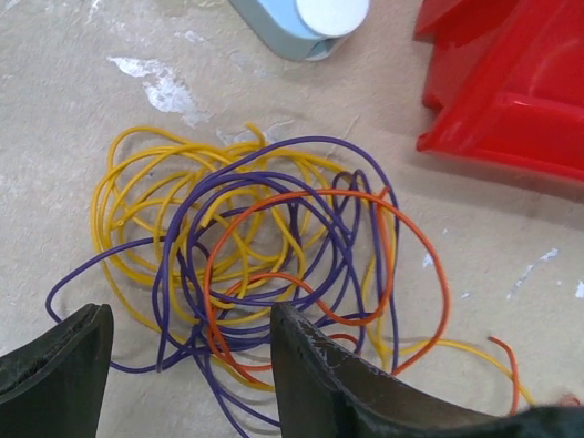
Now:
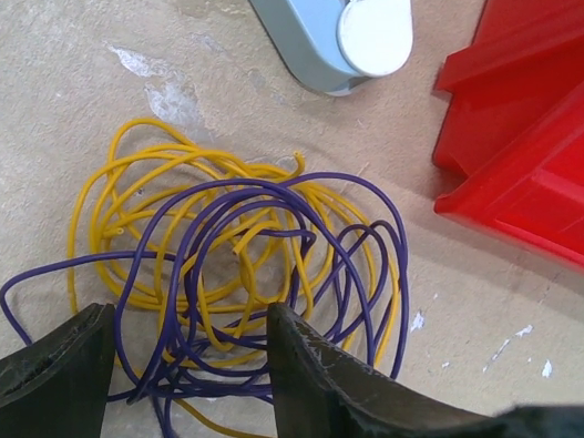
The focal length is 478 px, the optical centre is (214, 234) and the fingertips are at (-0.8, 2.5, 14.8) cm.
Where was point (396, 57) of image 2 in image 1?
[354, 14]
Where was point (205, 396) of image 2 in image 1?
[240, 350]
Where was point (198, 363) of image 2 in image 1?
[219, 328]
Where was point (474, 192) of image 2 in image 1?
[446, 127]
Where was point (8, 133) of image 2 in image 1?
[38, 143]
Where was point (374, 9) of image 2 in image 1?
out of view
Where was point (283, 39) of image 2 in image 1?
[253, 20]
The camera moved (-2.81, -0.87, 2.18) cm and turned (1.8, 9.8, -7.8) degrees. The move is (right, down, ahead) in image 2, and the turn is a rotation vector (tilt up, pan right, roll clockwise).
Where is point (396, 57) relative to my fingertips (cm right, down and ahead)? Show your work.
In image 1: (354, 14)
Lens distortion: small
With the camera's turn undone = (354, 14) rotated by (-1.8, -9.8, 7.8) degrees = (293, 54)
Parallax in x = 293 - 396 = -103 px
Pixels from centre = 293 - 214 = 79 px
Depth = (focal length × move right - pixels from centre × move ahead) / parallax = (478 × (-2.81) - 79 × 2.18) / (-103) = (-1343.18 - 172.22) / (-103) = -1515.4 / (-103) = 14.7 cm
Right of the camera = (x - centre x) × depth / focal length = (396 - 214) × 14.7 / 478 = 5.6 cm
Down from the camera = (y - centre y) × depth / focal length = (57 - 234) × 14.7 / 478 = -5.4 cm
From the fingertips = (right, down, depth) - fingertips = (5.6, -5.4, 14.7) - (-0.8, 2.5, 14.8) = (6.4, -7.9, -0.1) cm
Between the fingers? no
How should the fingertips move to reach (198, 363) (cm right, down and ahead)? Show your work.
In image 1: (219, 328)
Lens distortion: small
With the camera's turn undone = (219, 328) rotated by (-1.8, -9.8, 7.8) degrees = (122, 339)
Parallax in x = 122 - 198 = -76 px
Pixels from centre = 122 - 214 = -92 px
Depth = (focal length × move right - pixels from centre × move ahead) / parallax = (478 × (-2.81) - (-92) × 2.18) / (-76) = (-1343.18 - (-200.56)) / (-76) = -1142.62 / (-76) = 15.0 cm
Right of the camera = (x - centre x) × depth / focal length = (198 - 214) × 15.0 / 478 = -0.5 cm
Down from the camera = (y - centre y) × depth / focal length = (363 - 234) × 15.0 / 478 = 4.0 cm
From the fingertips = (right, down, depth) - fingertips = (-0.5, 4.0, 15.0) - (-0.8, 2.5, 14.8) = (0.3, 1.5, 0.2) cm
Between the fingers? maybe
